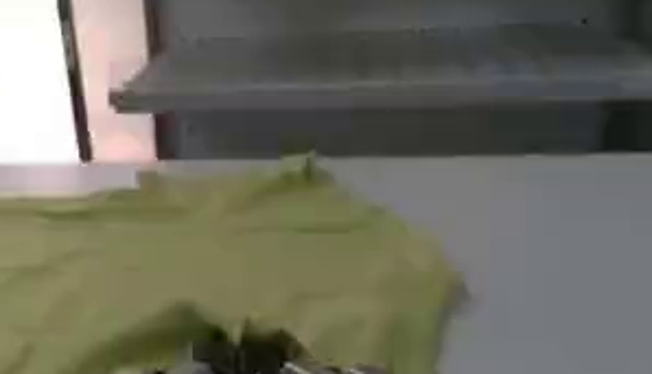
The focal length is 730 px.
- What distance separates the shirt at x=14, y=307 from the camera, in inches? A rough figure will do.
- It's 16 in away.
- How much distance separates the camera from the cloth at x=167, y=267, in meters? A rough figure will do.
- The camera is 0.45 m from the cloth at x=167, y=267.
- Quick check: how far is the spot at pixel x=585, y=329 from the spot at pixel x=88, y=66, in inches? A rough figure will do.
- Around 62 in, point to point.
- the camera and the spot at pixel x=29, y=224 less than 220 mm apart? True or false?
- False.
